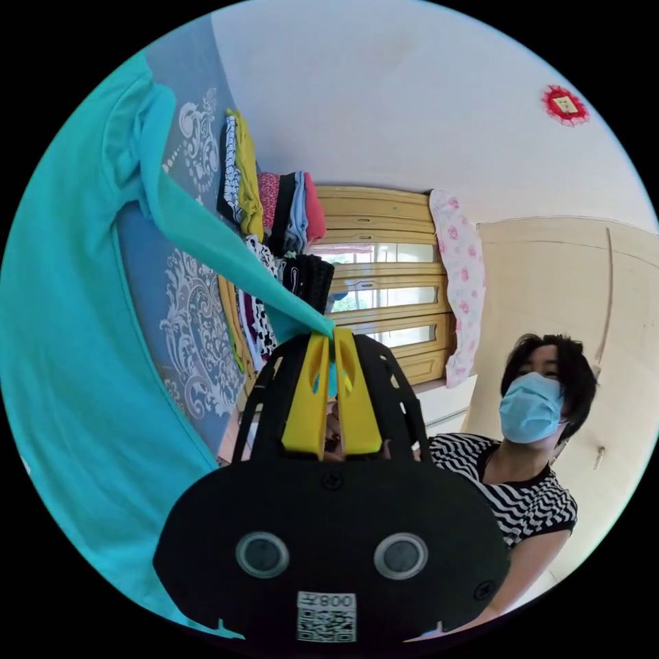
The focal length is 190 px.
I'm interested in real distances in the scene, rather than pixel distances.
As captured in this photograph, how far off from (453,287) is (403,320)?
0.622 m

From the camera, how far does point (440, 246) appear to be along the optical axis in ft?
5.108

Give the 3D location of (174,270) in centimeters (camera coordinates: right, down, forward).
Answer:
(-28.1, -11.7, 26.5)

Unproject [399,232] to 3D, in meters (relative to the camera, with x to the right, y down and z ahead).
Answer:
(0.601, -0.919, 1.503)

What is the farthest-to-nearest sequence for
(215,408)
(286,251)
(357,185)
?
(357,185) → (286,251) → (215,408)

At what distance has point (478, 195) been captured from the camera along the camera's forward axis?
124.2cm

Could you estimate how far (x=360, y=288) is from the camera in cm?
166.1

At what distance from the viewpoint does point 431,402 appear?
2.184 metres

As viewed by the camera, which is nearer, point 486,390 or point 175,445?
point 175,445

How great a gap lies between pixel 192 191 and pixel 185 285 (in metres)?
0.223

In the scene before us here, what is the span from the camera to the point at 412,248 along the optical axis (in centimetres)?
160.0

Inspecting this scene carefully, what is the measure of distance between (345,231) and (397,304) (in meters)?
0.819

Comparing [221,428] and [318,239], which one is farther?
[318,239]

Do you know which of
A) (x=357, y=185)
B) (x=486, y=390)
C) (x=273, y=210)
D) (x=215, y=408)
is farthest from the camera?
(x=486, y=390)

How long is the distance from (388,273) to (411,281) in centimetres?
26.5

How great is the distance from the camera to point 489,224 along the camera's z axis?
6.016 ft

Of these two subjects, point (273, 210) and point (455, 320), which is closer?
point (273, 210)

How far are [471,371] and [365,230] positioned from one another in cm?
232.6

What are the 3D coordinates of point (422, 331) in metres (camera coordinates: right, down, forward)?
(0.973, -0.051, 1.942)

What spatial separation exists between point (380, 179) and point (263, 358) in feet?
5.378

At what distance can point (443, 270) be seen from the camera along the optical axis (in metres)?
1.707

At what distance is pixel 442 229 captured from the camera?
59.34 inches

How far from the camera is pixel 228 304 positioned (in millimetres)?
482
